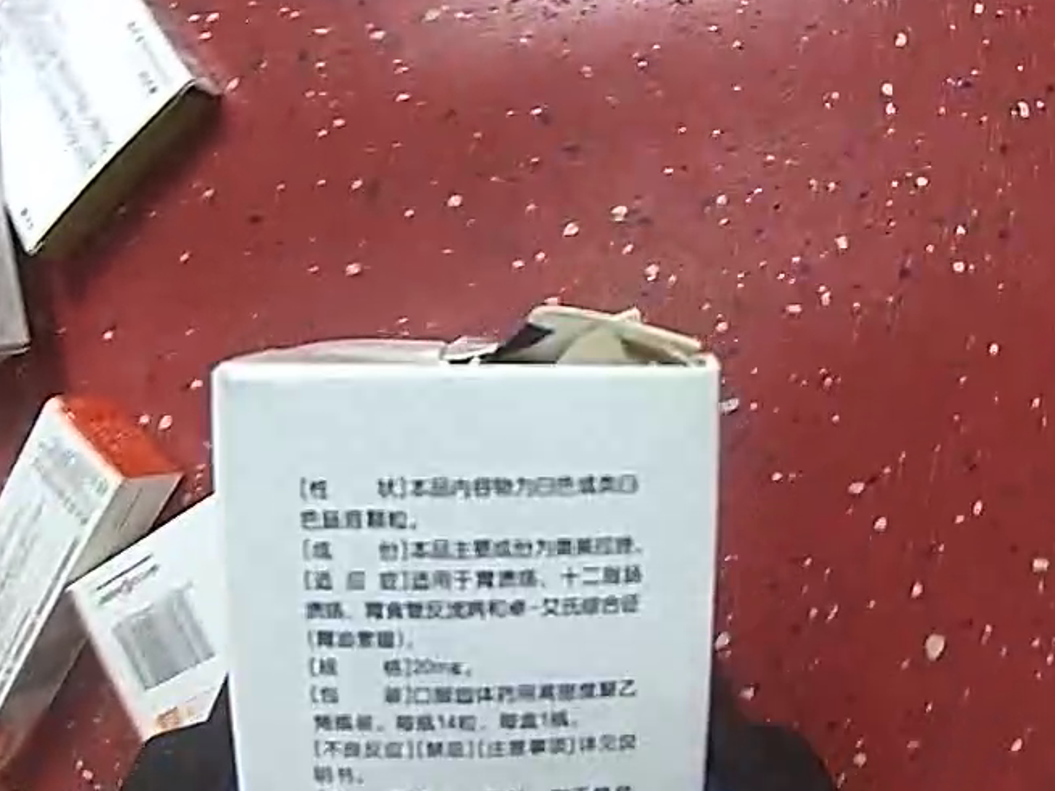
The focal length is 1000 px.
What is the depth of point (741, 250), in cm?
20.9
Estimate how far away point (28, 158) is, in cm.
25.8
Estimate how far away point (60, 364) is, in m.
0.276
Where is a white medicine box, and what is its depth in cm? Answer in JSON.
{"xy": [474, 691], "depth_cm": 8.7}
